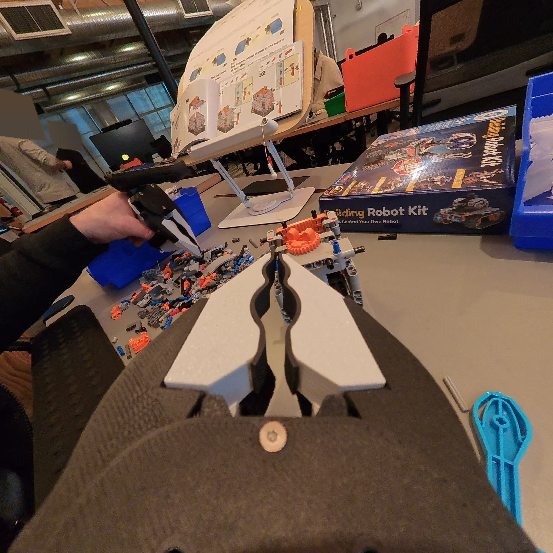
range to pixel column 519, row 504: 112 millimeters
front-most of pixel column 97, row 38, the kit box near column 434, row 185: the kit box near column 434, row 185
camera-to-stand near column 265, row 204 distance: 576 millimeters
